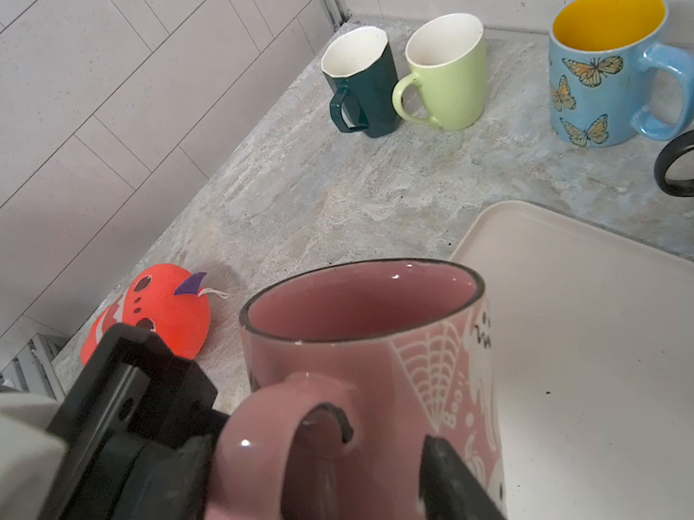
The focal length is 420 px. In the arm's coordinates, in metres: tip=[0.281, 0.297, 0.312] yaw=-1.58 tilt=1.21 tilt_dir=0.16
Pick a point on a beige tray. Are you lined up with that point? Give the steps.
Beige tray: pixel (679, 382)
Going straight down, the gripper lands at: (310, 465)
Error right in the picture: about 0.161 m
Error up in the picture: about 0.089 m
Picture right, in the arm's axes = (cos(yaw), sin(yaw)) = (cos(-1.58), sin(-1.58)) = (-0.009, -1.000)
Picture up, in the arm's axes = (-sin(yaw), cos(yaw)) = (1.000, -0.009)
Move = error right * picture right + error up * picture up = 0.161 * (-0.009, -1.000) + 0.089 * (1.000, -0.009) = (0.088, -0.162) m
Goal = tip + move = (0.281, 0.297) + (0.088, -0.162) = (0.369, 0.135) m
Distance to move = sqrt(0.088^2 + (-0.162)^2) = 0.184 m
Lined up (within 0.02 m)? 0.184 >= 0.02, so no
